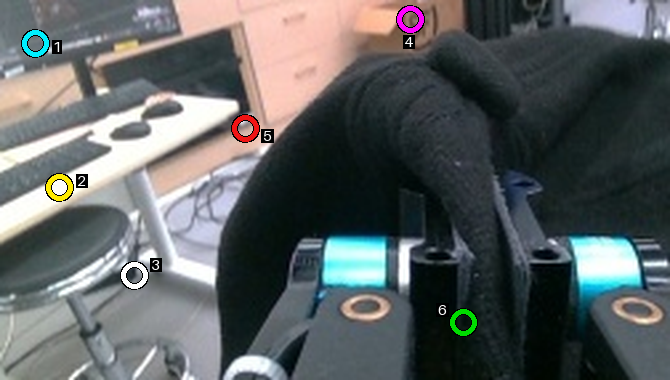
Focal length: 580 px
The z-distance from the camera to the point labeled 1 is 5.2 feet.
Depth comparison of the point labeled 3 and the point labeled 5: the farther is the point labeled 5.
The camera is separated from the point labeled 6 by 0.3 feet.
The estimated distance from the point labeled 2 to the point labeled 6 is 4.5 feet.
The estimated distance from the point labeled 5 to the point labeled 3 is 3.3 feet.
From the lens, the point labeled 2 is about 4.3 feet away.
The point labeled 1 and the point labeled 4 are 6.0 feet apart.
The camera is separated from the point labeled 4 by 9.5 feet.
